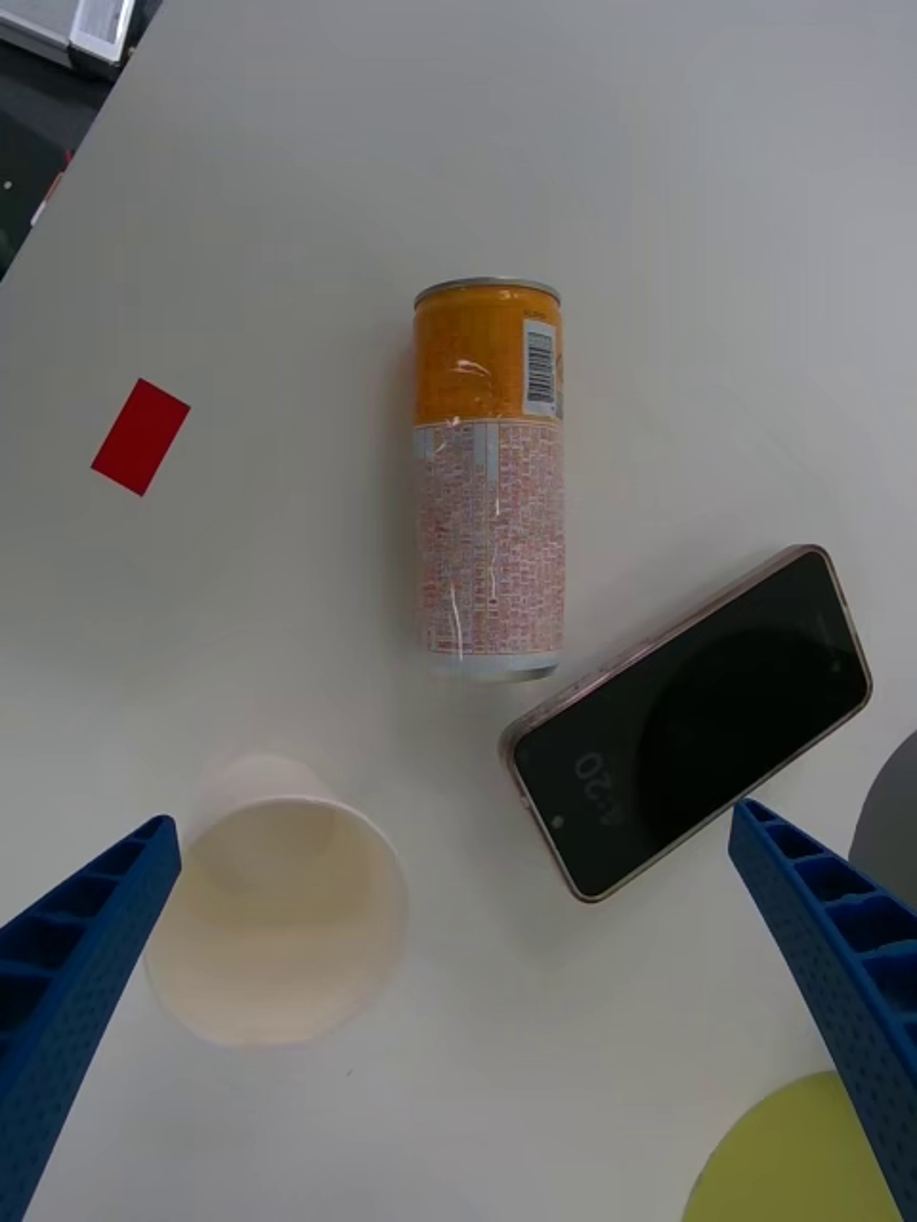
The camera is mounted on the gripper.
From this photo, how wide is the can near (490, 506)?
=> Roughly 5.1 cm
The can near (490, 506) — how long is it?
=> Roughly 12.9 cm
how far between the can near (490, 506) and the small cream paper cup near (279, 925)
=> Roughly 16.0 cm
